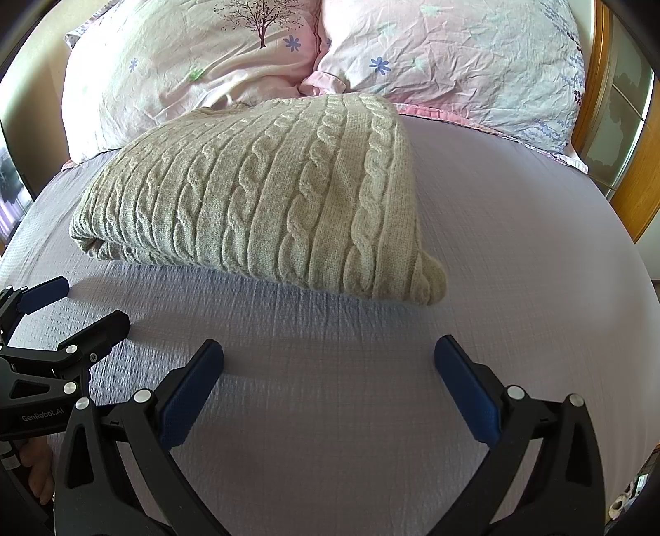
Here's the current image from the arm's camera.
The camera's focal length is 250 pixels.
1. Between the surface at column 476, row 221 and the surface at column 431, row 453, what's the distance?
6.4 in.
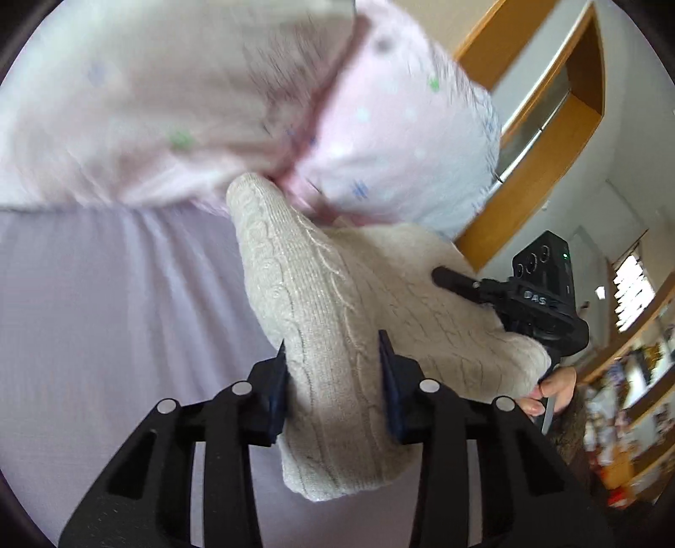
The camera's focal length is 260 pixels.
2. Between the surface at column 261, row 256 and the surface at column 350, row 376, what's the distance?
3.1 in.
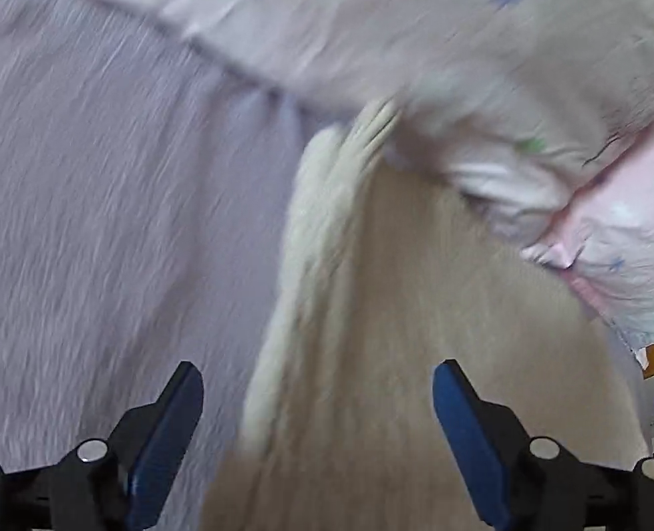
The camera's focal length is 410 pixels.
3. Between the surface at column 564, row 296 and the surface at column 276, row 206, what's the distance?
13.4 in.
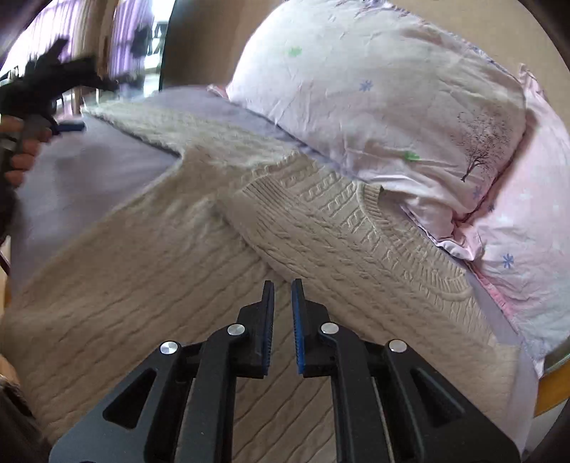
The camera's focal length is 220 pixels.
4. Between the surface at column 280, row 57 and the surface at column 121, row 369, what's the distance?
18.7 in.
